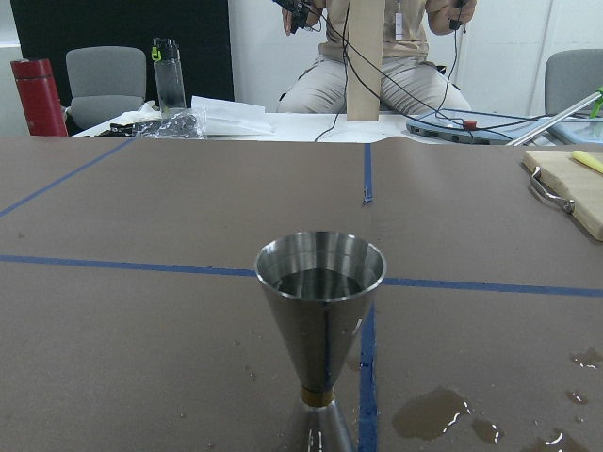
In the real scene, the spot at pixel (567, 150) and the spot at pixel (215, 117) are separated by 80 cm, point to point.
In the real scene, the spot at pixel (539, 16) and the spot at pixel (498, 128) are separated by 166 cm, point to point.
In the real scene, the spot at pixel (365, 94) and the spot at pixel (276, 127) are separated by 27 cm, point to point.
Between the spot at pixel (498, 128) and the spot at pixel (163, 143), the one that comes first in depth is the spot at pixel (163, 143).
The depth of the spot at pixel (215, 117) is 113 cm.
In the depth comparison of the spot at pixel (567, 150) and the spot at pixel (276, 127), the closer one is the spot at pixel (567, 150).
